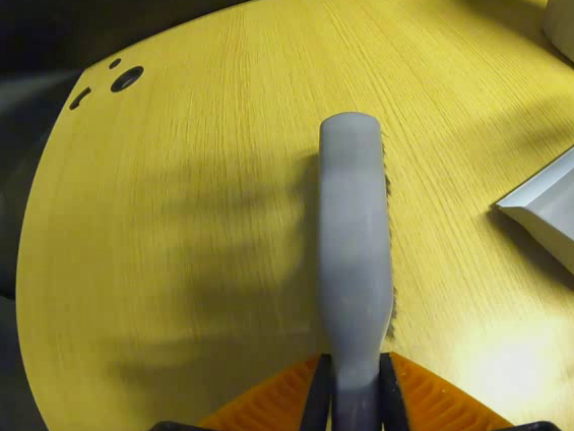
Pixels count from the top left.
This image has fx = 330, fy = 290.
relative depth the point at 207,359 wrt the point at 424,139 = -0.027 metres
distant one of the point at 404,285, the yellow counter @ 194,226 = the yellow counter @ 194,226
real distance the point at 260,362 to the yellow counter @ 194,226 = 0.111 metres
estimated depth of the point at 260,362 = 0.172 metres
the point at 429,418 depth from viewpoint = 0.081 metres
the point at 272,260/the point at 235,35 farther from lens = the point at 235,35
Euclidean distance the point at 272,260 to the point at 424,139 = 0.139 metres
